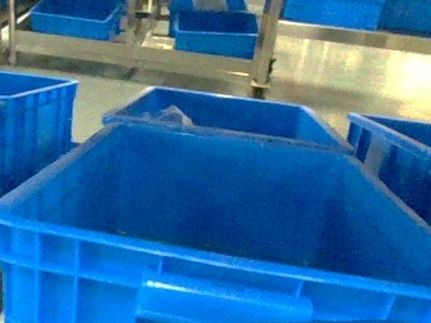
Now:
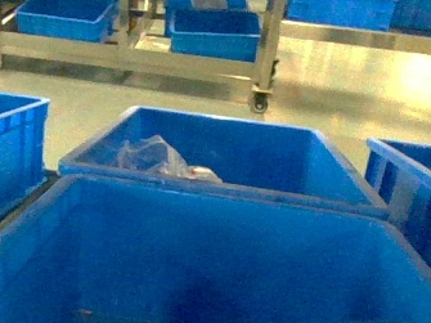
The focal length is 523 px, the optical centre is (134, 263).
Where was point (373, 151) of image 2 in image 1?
[353, 122]
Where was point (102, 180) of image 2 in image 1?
[137, 126]
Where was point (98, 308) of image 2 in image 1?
[131, 229]
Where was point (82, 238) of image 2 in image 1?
[121, 172]
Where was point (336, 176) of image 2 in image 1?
[318, 135]
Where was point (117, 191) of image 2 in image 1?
[148, 134]
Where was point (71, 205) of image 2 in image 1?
[115, 143]
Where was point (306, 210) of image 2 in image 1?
[291, 147]
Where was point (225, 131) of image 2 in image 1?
[228, 107]
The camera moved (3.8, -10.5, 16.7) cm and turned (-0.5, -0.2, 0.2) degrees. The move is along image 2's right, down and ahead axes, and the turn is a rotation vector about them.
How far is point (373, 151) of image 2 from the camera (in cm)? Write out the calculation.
Match in image 1: (353, 122)
Lens distortion: small
Corrected for the turn = (353, 122) rotated by (0.5, 0.2, -0.2) degrees = (355, 116)
Shift in y = 116 - 151 = -35 px
Pixels from centre = 116 - 263 = -147 px
Depth = (focal length * move down - pixels from centre * move ahead) / shift = (523 * (-10.5) - (-147) * 16.7) / (-35) = (-5491.5 - (-2454.9)) / (-35) = -3036.6 / (-35) = 86.8 cm
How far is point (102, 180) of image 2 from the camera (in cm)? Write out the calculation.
Match in image 1: (137, 126)
Lens distortion: small
Corrected for the turn = (137, 126) rotated by (0.5, 0.2, -0.2) degrees = (138, 121)
Shift in y = 121 - 180 = -59 px
Pixels from centre = 121 - 263 = -142 px
Depth = (focal length * move down - pixels from centre * move ahead) / shift = (523 * (-10.5) - (-142) * 16.7) / (-59) = (-5491.5 - (-2371.4)) / (-59) = -3120.1 / (-59) = 52.9 cm
